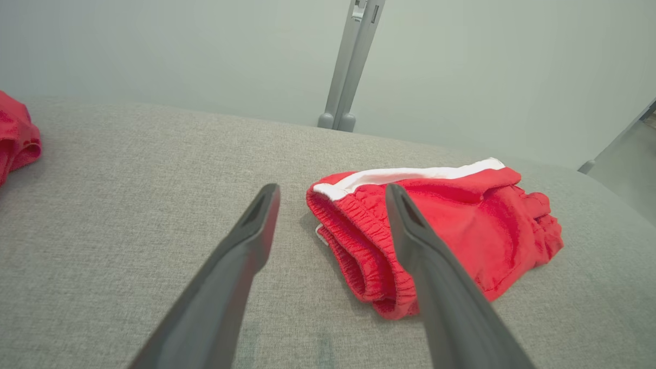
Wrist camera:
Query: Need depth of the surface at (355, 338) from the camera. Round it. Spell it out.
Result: eighteen centimetres
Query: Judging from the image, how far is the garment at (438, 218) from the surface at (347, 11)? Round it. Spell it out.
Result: fifty-one centimetres
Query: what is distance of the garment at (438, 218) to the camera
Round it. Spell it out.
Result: twenty-three centimetres
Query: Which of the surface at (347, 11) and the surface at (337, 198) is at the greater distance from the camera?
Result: the surface at (347, 11)
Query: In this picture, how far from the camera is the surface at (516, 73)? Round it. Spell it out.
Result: sixty-nine centimetres
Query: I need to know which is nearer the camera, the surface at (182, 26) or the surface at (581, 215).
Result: the surface at (581, 215)
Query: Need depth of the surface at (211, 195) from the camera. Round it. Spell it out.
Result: twenty-four centimetres
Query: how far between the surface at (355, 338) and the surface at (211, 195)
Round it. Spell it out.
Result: seventeen centimetres
